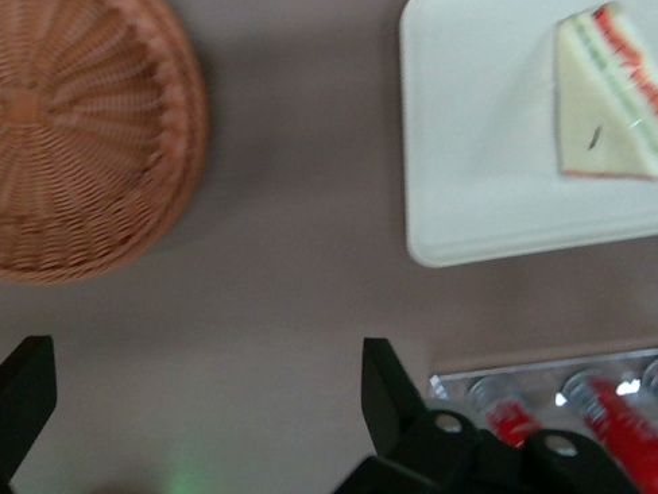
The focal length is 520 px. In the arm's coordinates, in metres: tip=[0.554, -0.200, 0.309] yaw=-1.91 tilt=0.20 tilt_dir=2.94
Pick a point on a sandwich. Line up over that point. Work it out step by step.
Sandwich: at (614, 96)
Spot straight below the gripper: (224, 109)
Gap right in the image: about 0.299 m
Gap up in the image: about 0.019 m
Image right, in the arm's axes = (cos(yaw), sin(yaw)) = (cos(-1.91), sin(-1.91)) = (-0.333, -0.943)
Image up, in the arm's axes = (-sin(yaw), cos(yaw)) = (0.943, -0.333)
Move = gap right * image right + gap up * image up = 0.299 * (-0.333, -0.943) + 0.019 * (0.943, -0.333) = (-0.082, -0.288) m
Target = tip + move = (0.554, -0.200) + (-0.082, -0.288) = (0.472, -0.488) m
Distance to move = sqrt((-0.082)^2 + (-0.288)^2) = 0.299 m
Lined up before the move (within 0.02 m)? 0.299 >= 0.02, so no
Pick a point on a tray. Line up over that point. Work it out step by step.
Tray: at (477, 116)
Spot straight below the gripper: (224, 109)
Gap right in the image: about 0.223 m
Gap up in the image: about -0.011 m
Image right, in the arm's axes = (cos(yaw), sin(yaw)) = (cos(-1.91), sin(-1.91)) = (-0.333, -0.943)
Image up, in the arm's axes = (-sin(yaw), cos(yaw)) = (0.943, -0.333)
Move = gap right * image right + gap up * image up = 0.223 * (-0.333, -0.943) + (-0.011) * (0.943, -0.333) = (-0.085, -0.207) m
Target = tip + move = (0.554, -0.200) + (-0.085, -0.207) = (0.469, -0.407) m
Distance to move = sqrt((-0.085)^2 + (-0.207)^2) = 0.224 m
Lined up before the move (within 0.02 m)? 0.224 >= 0.02, so no
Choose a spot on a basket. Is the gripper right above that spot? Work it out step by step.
Basket: at (12, 88)
Spot straight below the gripper: (224, 109)
Gap right in the image: about -0.172 m
Gap up in the image: about 0.024 m
Image right, in the arm's axes = (cos(yaw), sin(yaw)) = (cos(-1.91), sin(-1.91)) = (-0.333, -0.943)
Image up, in the arm's axes = (-sin(yaw), cos(yaw)) = (0.943, -0.333)
Move = gap right * image right + gap up * image up = -0.172 * (-0.333, -0.943) + 0.024 * (0.943, -0.333) = (0.080, 0.154) m
Target = tip + move = (0.554, -0.200) + (0.080, 0.154) = (0.634, -0.046) m
Distance to move = sqrt(0.080^2 + 0.154^2) = 0.174 m
Lined up (within 0.02 m)? 0.174 >= 0.02, so no
